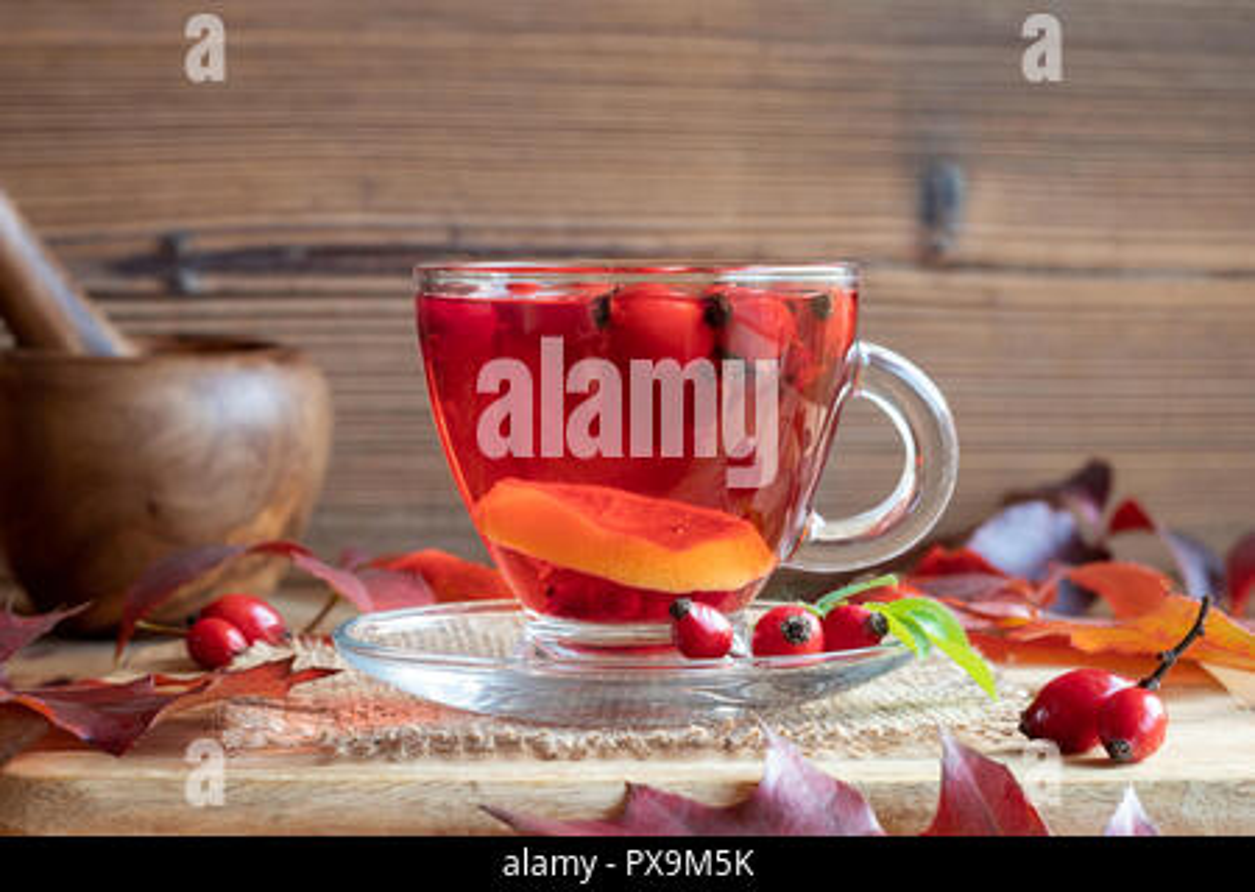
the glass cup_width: 10.6 centimeters
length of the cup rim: 8.8 centimeters
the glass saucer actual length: 10.7 centimeters
